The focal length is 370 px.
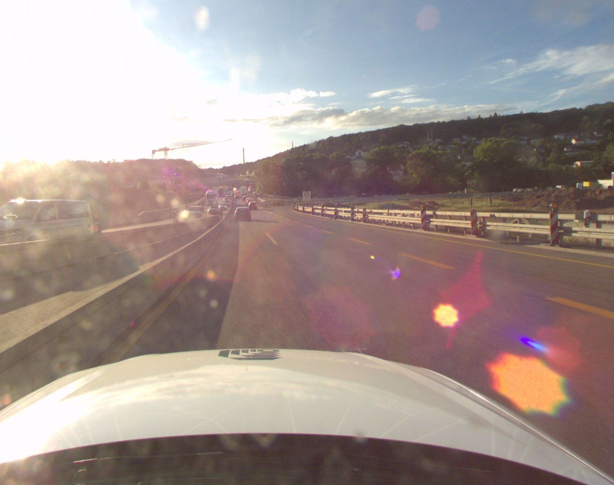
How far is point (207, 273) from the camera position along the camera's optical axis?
8759mm

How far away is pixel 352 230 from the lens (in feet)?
77.8

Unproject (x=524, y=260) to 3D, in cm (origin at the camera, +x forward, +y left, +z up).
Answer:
(1117, -562, -41)

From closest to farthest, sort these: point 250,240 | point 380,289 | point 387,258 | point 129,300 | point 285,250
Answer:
1. point 129,300
2. point 380,289
3. point 387,258
4. point 285,250
5. point 250,240

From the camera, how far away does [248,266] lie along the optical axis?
982cm

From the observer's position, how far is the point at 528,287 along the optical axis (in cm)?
766

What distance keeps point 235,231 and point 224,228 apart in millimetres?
3528

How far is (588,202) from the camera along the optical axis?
275 feet

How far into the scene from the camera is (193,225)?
2305cm

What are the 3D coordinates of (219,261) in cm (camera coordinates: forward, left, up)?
(1066, 261, -56)

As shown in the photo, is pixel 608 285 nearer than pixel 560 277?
Yes

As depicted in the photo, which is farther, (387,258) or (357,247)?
(357,247)

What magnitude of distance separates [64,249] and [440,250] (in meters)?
11.7

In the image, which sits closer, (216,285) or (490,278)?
(216,285)

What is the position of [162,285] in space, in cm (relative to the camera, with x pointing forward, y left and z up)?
(661, 270, -79)

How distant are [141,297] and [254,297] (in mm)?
1961

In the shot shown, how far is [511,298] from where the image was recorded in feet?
22.1

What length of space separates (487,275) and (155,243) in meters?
13.1

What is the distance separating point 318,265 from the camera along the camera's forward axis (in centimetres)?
1018

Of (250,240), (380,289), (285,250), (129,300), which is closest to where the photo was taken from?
(129,300)

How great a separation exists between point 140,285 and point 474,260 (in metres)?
8.99

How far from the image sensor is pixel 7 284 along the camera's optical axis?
706cm

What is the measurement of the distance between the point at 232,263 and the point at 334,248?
4779 mm
